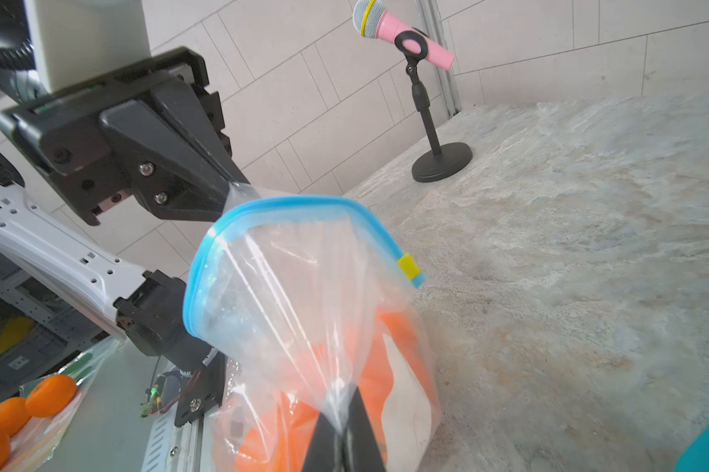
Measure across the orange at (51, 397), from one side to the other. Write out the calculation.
Actual size ≈ 6.7 cm
Edge pixels: (38, 384), (63, 408)
Size in the image = √((63 − 38)² + (408 − 384)²) = 35 px
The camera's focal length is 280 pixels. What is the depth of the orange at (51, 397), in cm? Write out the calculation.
Distance from the camera = focal length × actual size / size in the image = 280 × 6.7 / 35 = 53.6 cm
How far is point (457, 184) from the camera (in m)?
0.493
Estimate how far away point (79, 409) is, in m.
0.537
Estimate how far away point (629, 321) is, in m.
0.227
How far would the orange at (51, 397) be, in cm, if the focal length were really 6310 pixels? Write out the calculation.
Distance from the camera = focal length × actual size / size in the image = 6310 × 6.7 / 35 = 1207.9 cm
